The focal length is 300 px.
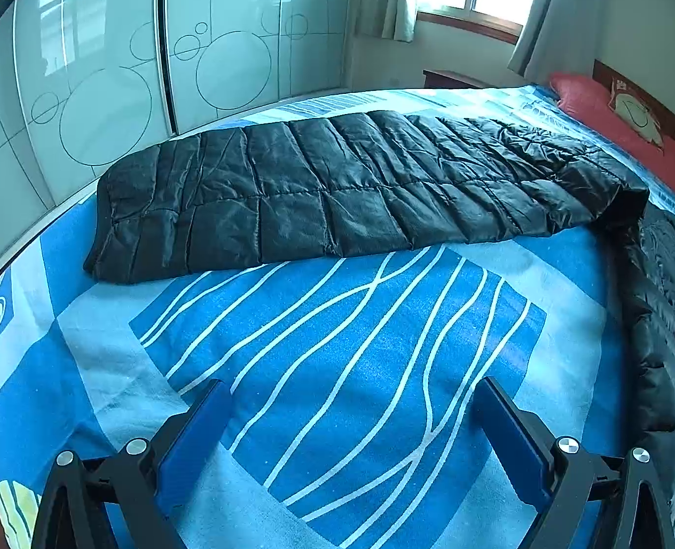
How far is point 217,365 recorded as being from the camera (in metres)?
0.11

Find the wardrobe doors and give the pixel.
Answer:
[105, 93]

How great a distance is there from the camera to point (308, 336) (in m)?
0.12

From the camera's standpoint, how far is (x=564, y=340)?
4.86 inches

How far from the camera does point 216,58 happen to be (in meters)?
1.24

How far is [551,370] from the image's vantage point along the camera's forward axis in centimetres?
11.2

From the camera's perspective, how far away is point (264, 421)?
0.10m

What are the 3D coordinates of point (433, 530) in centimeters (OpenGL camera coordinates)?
(3.2, -8.5, -7.0)

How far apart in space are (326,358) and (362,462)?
0.04m

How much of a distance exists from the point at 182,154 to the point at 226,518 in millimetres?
232

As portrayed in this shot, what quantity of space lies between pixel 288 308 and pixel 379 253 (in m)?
0.06

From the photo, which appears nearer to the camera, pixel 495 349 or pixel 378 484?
pixel 378 484

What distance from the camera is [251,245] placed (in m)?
0.15

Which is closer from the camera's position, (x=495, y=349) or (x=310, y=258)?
(x=495, y=349)

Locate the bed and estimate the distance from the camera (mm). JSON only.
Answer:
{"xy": [350, 354], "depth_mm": 118}

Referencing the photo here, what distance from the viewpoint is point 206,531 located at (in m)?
0.07

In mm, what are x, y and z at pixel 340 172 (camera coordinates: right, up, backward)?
(2, 68, -194)

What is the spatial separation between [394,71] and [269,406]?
2220mm

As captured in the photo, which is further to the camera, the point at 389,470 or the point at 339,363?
the point at 339,363
